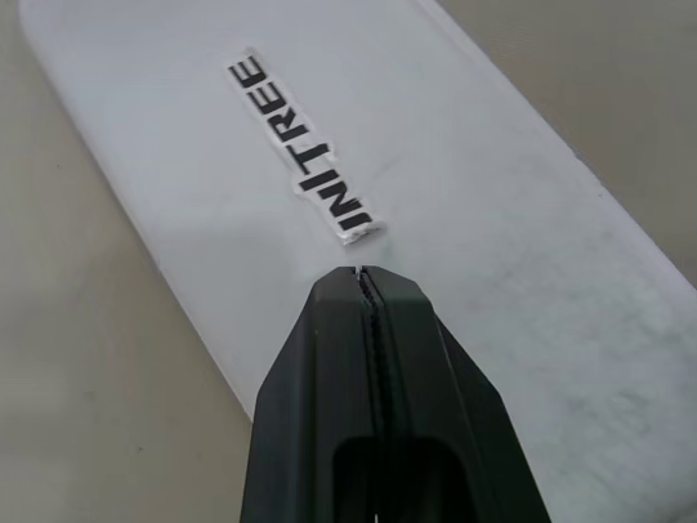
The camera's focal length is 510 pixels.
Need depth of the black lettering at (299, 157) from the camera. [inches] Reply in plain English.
The depth is 4.7 inches.
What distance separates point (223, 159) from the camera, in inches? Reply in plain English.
It's roughly 4.9 inches from the lens.
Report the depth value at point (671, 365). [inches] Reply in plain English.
Estimated at 3.8 inches.
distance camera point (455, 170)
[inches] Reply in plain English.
Looks like 4.4 inches.
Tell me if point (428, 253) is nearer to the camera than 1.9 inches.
Nope.
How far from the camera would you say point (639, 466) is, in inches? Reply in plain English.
Roughly 3.7 inches.
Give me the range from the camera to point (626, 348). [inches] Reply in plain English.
Approximately 3.9 inches.
